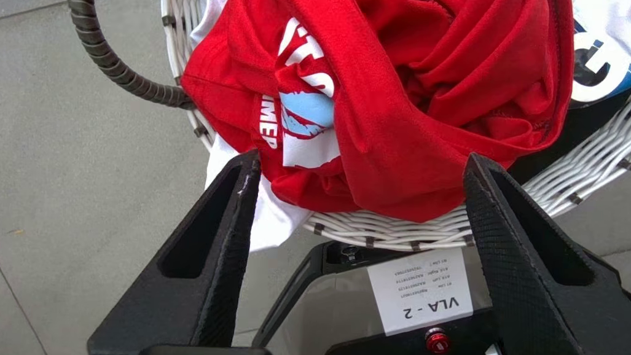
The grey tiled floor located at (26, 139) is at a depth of 66 centimetres.
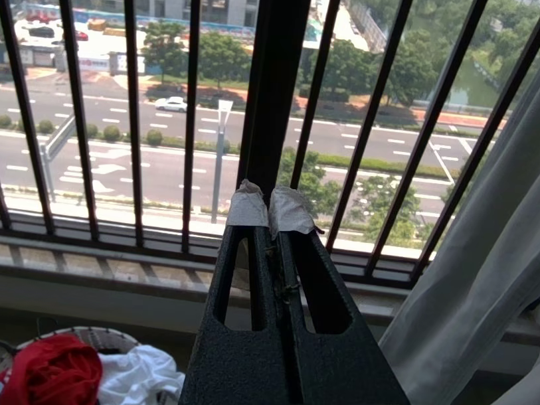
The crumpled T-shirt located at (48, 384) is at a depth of 67 centimetres.
